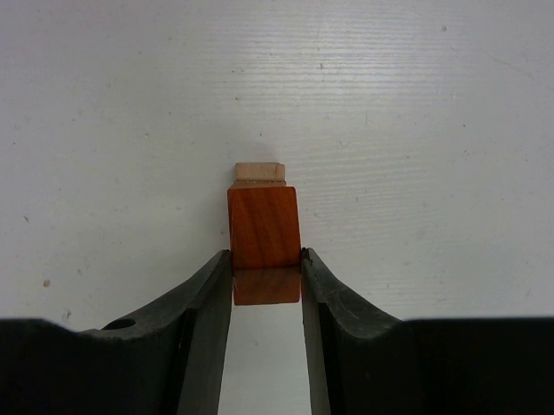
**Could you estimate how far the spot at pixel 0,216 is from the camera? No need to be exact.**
23 cm

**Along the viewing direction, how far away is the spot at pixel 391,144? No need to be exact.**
24 cm

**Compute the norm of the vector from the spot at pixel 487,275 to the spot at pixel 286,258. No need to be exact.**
19 cm

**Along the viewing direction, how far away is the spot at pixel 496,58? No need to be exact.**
24 cm

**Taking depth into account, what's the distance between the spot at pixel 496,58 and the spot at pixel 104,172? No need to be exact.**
28 cm

